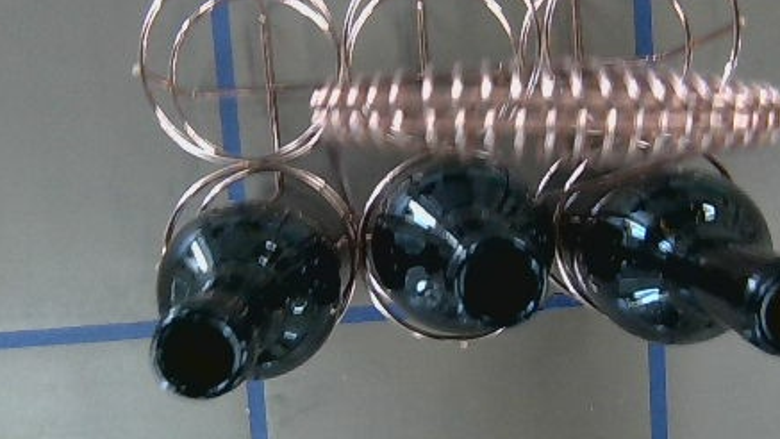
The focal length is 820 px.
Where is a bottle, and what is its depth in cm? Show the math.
Pixel: (666, 248)
Edge pixels: (693, 341), (711, 173)
Size in the image = sqrt((711 - 693)^2 + (341 - 173)^2) = 169 px
Physical size: about 6.6 cm
Depth = focal length * physical size / size in the image = 820 * 6.6 / 169 = 32.0 cm
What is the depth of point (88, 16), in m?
0.463
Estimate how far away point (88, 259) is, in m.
0.478
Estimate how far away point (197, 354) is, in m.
0.227
